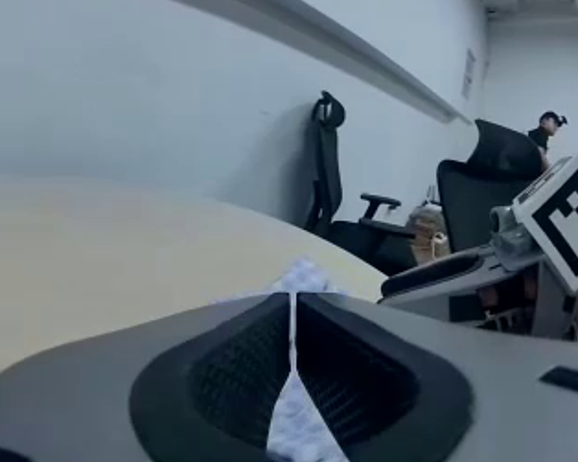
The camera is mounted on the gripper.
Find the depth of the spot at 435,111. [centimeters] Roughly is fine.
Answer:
244cm
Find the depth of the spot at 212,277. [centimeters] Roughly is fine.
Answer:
37cm
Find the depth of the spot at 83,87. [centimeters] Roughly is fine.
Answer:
67cm
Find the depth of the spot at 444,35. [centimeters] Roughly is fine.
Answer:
182cm
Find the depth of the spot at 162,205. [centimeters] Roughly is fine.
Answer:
56cm
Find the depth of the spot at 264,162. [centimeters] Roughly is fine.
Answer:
129cm
